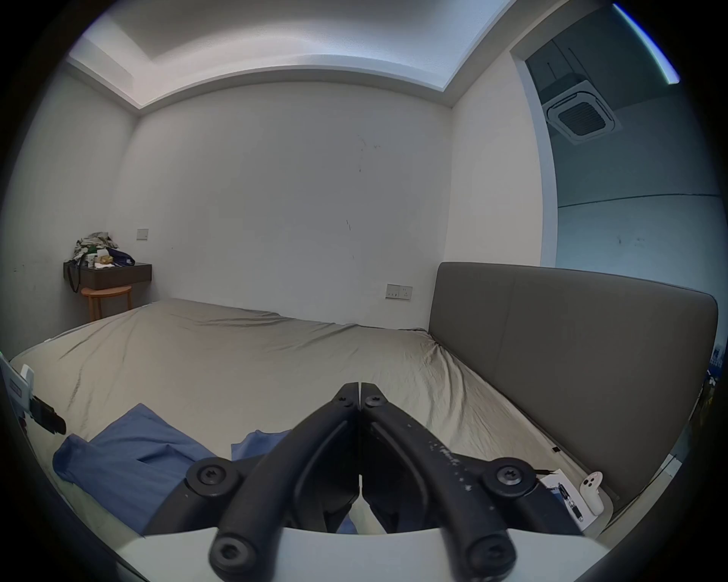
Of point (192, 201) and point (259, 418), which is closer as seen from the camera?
point (259, 418)

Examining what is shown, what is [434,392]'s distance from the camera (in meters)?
0.698

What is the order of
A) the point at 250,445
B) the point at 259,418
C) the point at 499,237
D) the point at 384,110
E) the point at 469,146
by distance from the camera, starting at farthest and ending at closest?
the point at 384,110
the point at 469,146
the point at 499,237
the point at 259,418
the point at 250,445

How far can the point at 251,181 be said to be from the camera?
1220 mm

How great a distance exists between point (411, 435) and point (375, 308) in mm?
1371

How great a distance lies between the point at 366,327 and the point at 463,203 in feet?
3.407

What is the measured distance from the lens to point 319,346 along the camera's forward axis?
39.24 inches

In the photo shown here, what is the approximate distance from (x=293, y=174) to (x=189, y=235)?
0.893m

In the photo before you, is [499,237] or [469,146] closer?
[499,237]

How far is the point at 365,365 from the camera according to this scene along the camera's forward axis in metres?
0.868

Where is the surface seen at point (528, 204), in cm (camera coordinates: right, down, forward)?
(68.3, -36.5, 67.5)

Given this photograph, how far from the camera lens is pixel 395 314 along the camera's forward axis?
1452 mm

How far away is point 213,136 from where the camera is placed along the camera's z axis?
1110 mm

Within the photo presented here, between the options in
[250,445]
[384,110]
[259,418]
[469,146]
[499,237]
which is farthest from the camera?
[384,110]

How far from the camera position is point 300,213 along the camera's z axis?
1.293m

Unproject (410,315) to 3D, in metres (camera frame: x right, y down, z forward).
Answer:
(0.317, 0.166, 1.463)

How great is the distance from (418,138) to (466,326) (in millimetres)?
1338

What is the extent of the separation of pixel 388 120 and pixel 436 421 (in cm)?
178.7

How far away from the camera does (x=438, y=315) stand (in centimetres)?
132.6

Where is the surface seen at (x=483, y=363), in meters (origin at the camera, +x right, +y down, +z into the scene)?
(0.512, 0.309, 0.804)

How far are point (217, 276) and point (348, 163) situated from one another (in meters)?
1.192

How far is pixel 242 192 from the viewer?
122.3cm

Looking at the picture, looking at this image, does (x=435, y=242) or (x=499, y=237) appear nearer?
(x=499, y=237)
